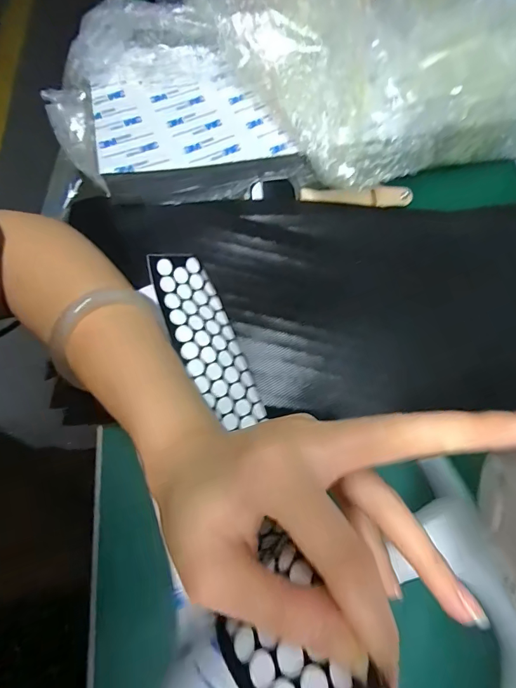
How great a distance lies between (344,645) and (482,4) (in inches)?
16.84

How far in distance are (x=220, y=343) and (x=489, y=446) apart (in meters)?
0.168

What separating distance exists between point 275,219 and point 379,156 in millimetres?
87

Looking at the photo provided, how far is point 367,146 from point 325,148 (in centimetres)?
3.4

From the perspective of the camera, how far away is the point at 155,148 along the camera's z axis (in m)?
0.290

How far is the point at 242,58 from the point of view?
29.2 centimetres

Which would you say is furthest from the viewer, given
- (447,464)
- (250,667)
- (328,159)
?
(328,159)

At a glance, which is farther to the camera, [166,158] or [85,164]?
[85,164]

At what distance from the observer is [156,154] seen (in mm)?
288

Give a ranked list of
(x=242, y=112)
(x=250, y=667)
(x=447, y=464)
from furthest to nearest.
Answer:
1. (x=242, y=112)
2. (x=447, y=464)
3. (x=250, y=667)

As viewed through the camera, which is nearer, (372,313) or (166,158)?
(166,158)

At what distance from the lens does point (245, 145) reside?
0.953 ft

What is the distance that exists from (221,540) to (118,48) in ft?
1.141

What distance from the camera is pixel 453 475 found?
0.206m

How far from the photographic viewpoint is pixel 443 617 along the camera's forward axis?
23.1 centimetres

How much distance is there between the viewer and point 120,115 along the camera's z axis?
0.299 metres

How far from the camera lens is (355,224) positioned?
297 millimetres

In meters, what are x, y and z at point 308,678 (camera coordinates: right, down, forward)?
(0.016, 0.102, 0.121)

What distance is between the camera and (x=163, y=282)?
241 mm

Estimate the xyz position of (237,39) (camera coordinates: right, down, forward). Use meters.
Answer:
(-0.014, -0.221, 0.286)

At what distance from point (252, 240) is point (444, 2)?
25.0 centimetres

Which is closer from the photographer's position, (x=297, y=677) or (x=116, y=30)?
(x=297, y=677)

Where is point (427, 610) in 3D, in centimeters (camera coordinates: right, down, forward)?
(10.4, 16.2, 23.6)
